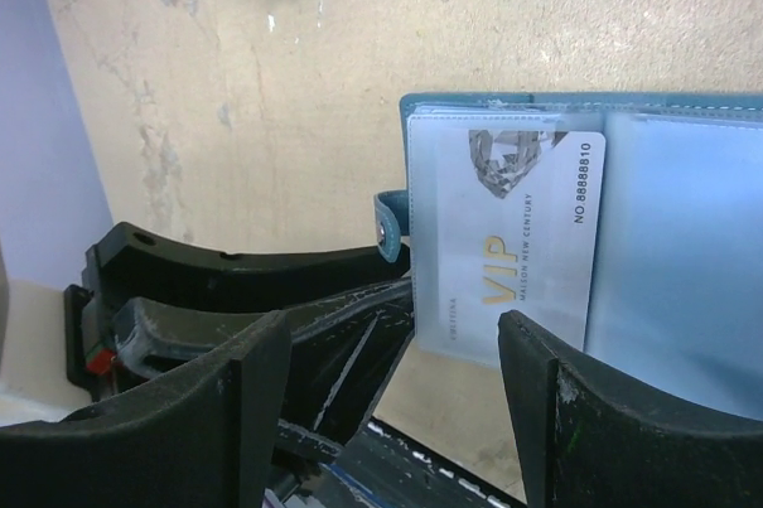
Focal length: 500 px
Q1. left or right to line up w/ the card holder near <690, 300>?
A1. right

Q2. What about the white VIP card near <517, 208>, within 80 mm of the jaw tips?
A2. yes

